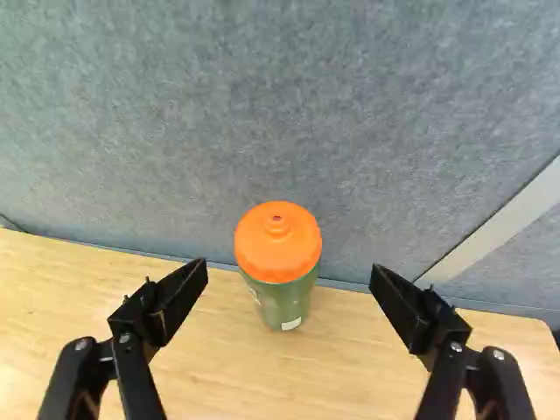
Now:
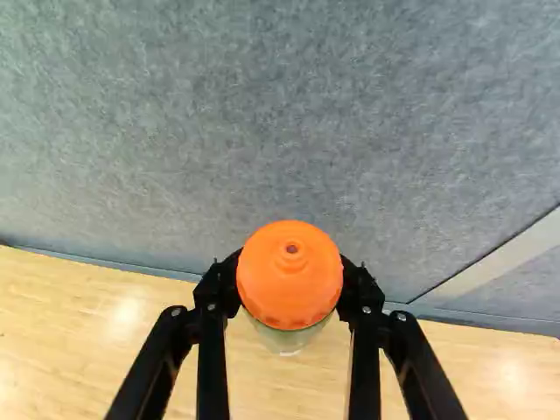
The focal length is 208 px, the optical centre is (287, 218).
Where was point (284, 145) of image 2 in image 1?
[298, 137]
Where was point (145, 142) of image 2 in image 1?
[184, 134]
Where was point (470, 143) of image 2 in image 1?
[444, 134]
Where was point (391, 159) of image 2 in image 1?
[383, 148]
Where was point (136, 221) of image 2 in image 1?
[162, 208]
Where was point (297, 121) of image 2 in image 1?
[309, 117]
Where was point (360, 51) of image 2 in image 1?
[357, 64]
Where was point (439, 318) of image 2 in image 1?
hidden
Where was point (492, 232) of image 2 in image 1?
[471, 213]
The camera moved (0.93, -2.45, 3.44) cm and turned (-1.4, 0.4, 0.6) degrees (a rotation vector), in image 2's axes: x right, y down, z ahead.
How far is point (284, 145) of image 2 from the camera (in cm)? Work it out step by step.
In image 1: (298, 137)
Lens distortion: small
Without the rotation = (298, 137) rotated by (1.4, -0.4, -0.6) degrees = (296, 131)
Shift in y = 131 - 145 = -14 px
Pixels from centre = 131 - 218 = -87 px
Depth = (focal length * move down - pixels from centre * move ahead) / shift = (208 * (-2.45) - (-87) * 3.44) / (-14) = (-509.6 - (-299.28)) / (-14) = -210.32 / (-14) = 15.0 cm
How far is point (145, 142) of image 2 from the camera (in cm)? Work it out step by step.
In image 1: (184, 134)
Lens distortion: small
Without the rotation = (184, 134) rotated by (1.4, -0.4, -0.6) degrees = (180, 129)
Shift in x = 180 - 145 = 35 px
Pixels from centre = 180 - 287 = -107 px
Depth = (focal length * move right - pixels from centre * move ahead) / shift = (208 * 0.93 - (-107) * 3.44) / 35 = (193.44 - (-368.08)) / 35 = 561.52 / 35 = 16.0 cm
